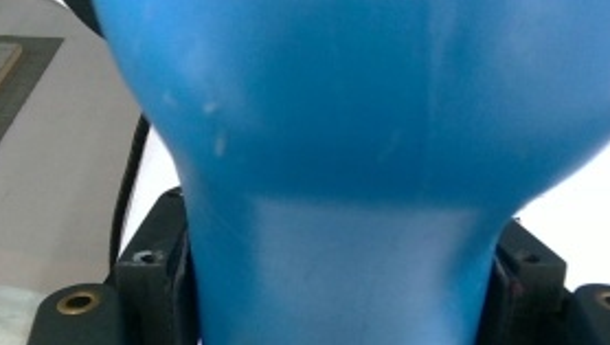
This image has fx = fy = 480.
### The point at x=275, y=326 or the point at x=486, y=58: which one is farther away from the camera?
point at x=275, y=326

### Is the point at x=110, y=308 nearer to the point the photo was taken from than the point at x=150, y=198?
Yes.

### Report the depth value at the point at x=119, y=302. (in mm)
69

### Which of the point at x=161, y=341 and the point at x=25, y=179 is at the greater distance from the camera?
point at x=25, y=179

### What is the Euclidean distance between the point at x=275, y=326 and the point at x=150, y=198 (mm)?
266

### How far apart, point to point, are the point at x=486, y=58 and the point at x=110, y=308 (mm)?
58

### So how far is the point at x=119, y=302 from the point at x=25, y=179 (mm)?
1296

